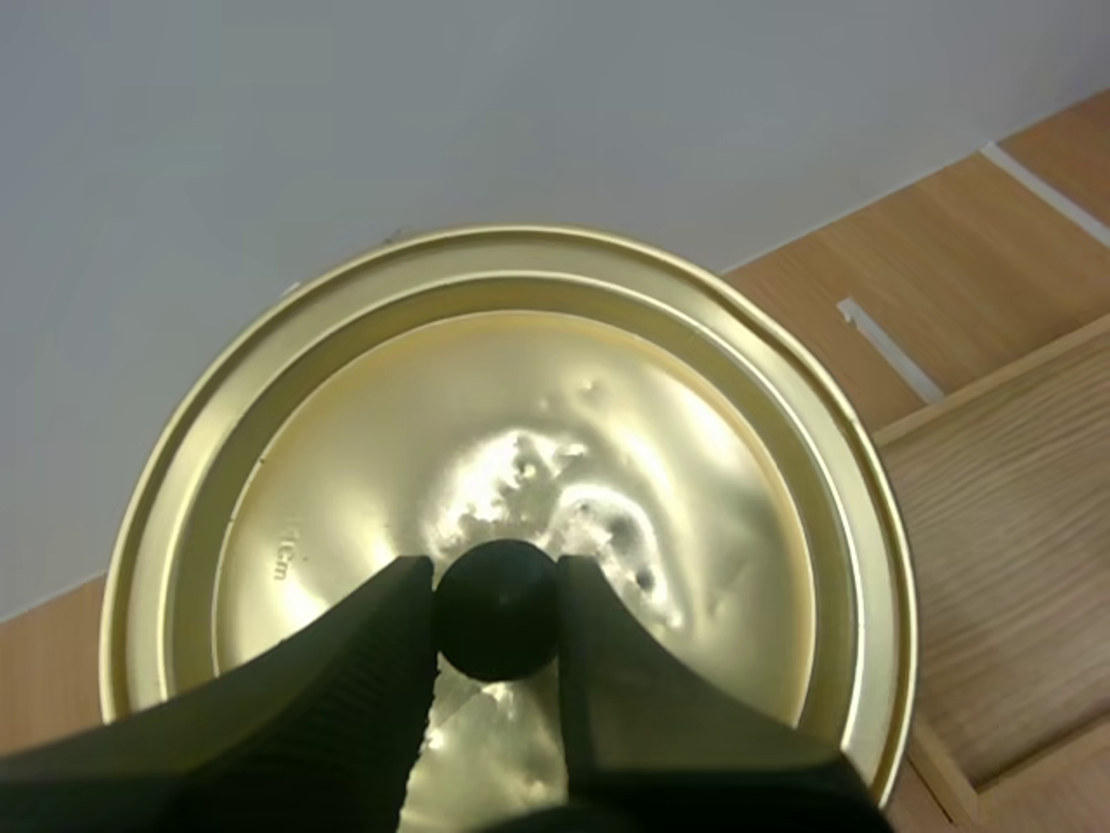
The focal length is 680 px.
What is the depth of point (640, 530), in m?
0.15
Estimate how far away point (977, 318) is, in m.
0.40
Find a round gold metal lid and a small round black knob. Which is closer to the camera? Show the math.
Round gold metal lid: pixel (561, 389), depth ≈ 15.9 cm
Small round black knob: pixel (495, 597), depth ≈ 12.0 cm
Comparison: 12.0 < 15.9
Closer to the camera: small round black knob
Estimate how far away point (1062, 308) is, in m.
0.40
